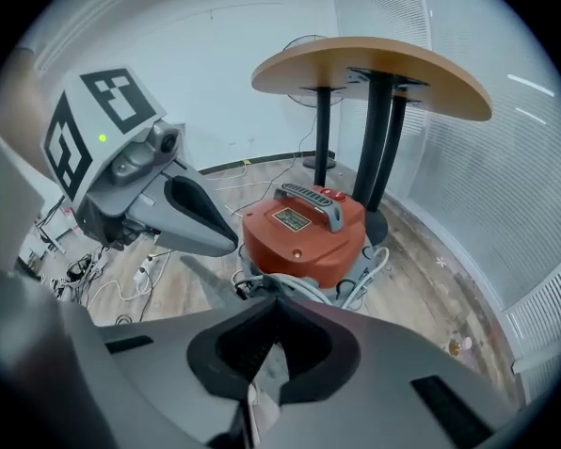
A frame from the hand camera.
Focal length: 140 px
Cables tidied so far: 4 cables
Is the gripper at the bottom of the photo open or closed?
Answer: Slightly open
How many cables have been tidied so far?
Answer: 4 cables have been tidied so far.
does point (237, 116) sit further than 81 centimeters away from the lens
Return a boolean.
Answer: true
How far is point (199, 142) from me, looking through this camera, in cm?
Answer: 152.4
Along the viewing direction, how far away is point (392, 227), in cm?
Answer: 82.5
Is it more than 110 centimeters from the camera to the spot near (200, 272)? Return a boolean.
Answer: false
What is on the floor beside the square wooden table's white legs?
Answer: The table's legs are black, not white, and its top is rounded, with an orange-red machine on the floor beside it.
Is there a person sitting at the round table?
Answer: No, nobody is sitting at the round table.
